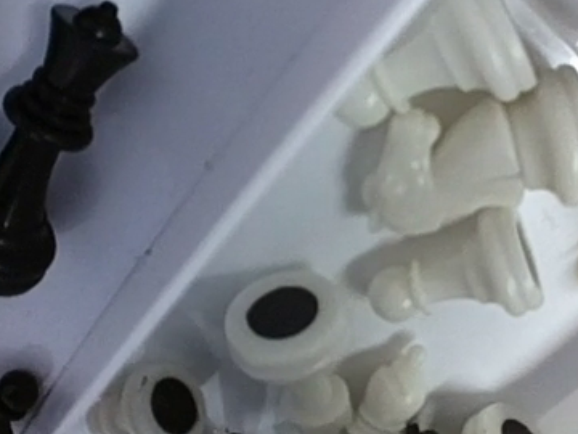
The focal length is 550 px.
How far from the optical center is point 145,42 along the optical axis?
0.069 metres

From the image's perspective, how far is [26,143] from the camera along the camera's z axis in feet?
0.211

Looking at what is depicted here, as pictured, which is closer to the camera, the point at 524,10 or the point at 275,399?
the point at 524,10

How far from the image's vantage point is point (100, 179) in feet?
0.261

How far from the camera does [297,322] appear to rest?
0.254 feet

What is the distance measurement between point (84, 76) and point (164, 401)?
5.4cm

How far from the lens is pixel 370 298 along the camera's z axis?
0.082 m

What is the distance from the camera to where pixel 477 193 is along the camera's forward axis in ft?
0.221

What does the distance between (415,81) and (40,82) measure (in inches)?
1.79

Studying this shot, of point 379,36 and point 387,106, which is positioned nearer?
point 379,36

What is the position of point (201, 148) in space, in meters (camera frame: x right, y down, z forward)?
(-0.012, -0.010, 0.077)

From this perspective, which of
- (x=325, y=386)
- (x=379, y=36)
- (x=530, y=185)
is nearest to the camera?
(x=379, y=36)

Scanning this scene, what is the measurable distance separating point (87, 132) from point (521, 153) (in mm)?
54

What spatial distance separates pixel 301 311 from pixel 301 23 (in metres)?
0.040

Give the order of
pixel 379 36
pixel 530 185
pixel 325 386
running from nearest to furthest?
pixel 379 36 < pixel 530 185 < pixel 325 386

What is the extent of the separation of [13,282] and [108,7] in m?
0.038

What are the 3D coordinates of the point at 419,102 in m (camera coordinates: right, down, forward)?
(0.017, -0.015, 0.068)

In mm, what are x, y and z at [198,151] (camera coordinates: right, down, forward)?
(-13, -9, 77)

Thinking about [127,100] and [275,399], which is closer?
[127,100]

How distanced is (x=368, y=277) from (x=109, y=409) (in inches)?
2.01

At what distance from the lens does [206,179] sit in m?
0.075

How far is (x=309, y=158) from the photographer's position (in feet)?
0.251

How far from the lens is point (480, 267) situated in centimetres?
7.0
